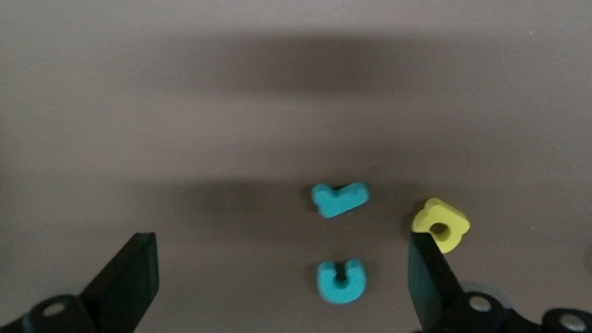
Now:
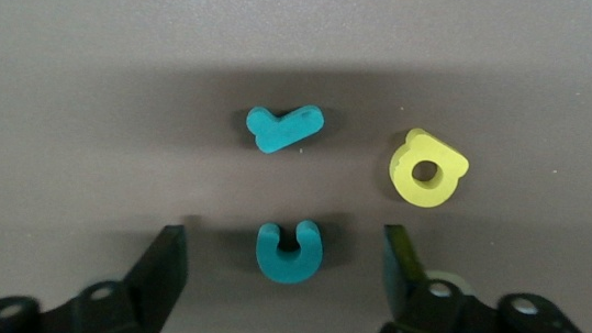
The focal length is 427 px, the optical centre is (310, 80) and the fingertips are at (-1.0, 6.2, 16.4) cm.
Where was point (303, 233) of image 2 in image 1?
[352, 267]
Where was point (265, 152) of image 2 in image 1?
[326, 217]
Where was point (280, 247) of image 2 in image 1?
[335, 278]
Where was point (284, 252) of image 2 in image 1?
[338, 281]
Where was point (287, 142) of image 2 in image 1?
[341, 210]
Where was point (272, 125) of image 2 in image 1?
[332, 200]
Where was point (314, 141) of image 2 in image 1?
[360, 209]
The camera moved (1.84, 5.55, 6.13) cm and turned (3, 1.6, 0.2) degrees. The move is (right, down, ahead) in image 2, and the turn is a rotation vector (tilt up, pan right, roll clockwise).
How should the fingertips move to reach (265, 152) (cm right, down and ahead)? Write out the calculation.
In image 1: (326, 217)
Lens distortion: small
Without the rotation = (326, 217) rotated by (-3, -1.6, -0.2) degrees = (315, 242)
Disparity in y = 242 − 152 = 90 px
Pixels from centre = 242 − 80 = 162 px
Depth = (focal length × move down − pixels from centre × move ahead) / disparity = (427 × 5.55 − 162 × 6.13) / 90 = (2369.85 − 993.06) / 90 = 1376.79 / 90 = 15.3 cm
Right of the camera = (x − centre x) × depth / focal length = (265 − 310) × 15.3 / 427 = -1.6 cm
Down from the camera = (y − centre y) × depth / focal length = (152 − 80) × 15.3 / 427 = 2.6 cm
From the fingertips = (right, down, depth) − fingertips = (-1.6, 2.6, 15.3) − (-1.0, 6.2, 16.4) = (-0.6, -3.6, -1.1) cm
Between the fingers? no
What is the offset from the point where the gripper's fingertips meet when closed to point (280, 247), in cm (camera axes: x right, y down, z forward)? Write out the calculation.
In image 1: (335, 278)
Lens distortion: small
Without the rotation = (335, 278) rotated by (-3, -1.6, -0.2) degrees = (324, 306)
Disparity in y = 306 − 247 = 59 px
Pixels from centre = 306 − 80 = 226 px
Depth = (focal length × move down − pixels from centre × move ahead) / disparity = (427 × 5.55 − 226 × 6.13) / 59 = (2369.85 − 1385.38) / 59 = 984.47 / 59 = 16.7 cm
Right of the camera = (x − centre x) × depth / focal length = (280 − 310) × 16.7 / 427 = -1.2 cm
Down from the camera = (y − centre y) × depth / focal length = (247 − 80) × 16.7 / 427 = 6.5 cm
From the fingertips = (right, down, depth) − fingertips = (-1.2, 6.5, 16.7) − (-1.0, 6.2, 16.4) = (-0.2, 0.3, 0.3) cm
Between the fingers? yes
